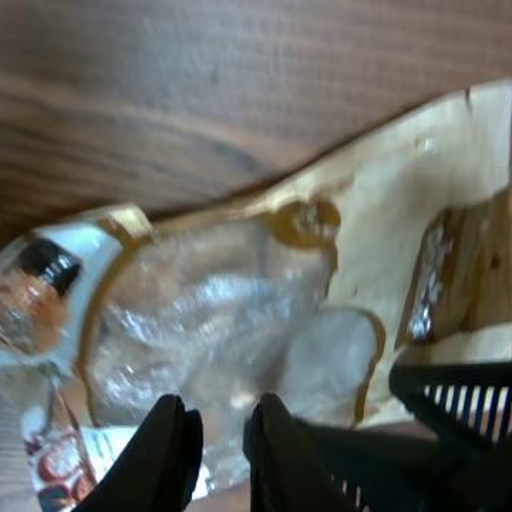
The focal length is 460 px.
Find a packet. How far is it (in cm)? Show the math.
Position in the image: (334, 276)
Endpoints: (8, 398), (508, 236)
Span in the image = √((508 − 8)² + (398 − 236)²) = 526 px
Real span ≈ 22.4 cm
Distance from the camera = focal length × real span ÷ span in the image = 460 × 22.4 ÷ 526 = 19.6 cm
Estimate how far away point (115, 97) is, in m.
0.158
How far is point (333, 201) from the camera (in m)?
0.189
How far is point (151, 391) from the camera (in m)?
0.183
